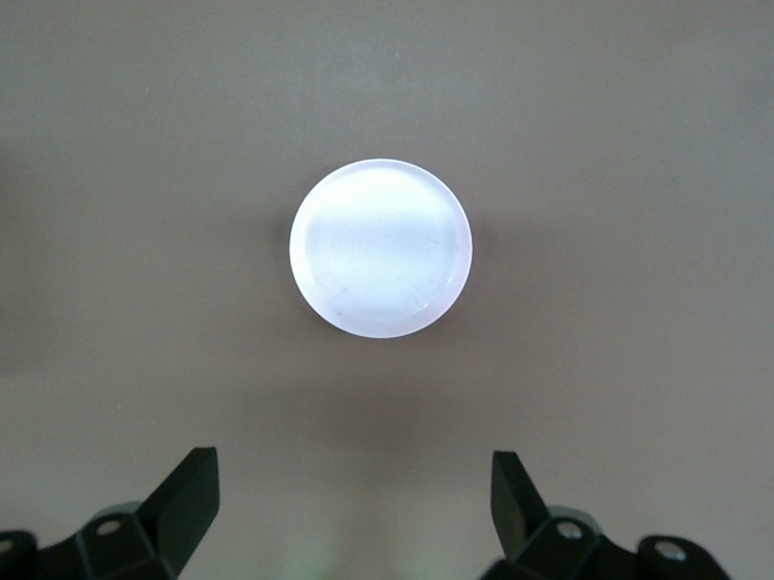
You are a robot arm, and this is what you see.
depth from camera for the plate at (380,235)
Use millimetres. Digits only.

481

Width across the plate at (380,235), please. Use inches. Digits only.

7.3

